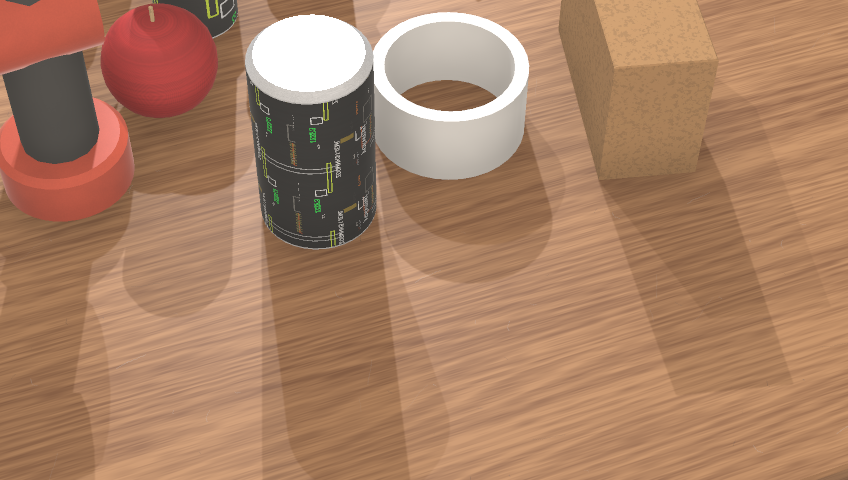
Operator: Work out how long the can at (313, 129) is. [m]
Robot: 0.131 m
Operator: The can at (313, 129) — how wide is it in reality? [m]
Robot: 0.064 m
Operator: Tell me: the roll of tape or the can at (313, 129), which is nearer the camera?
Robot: the can
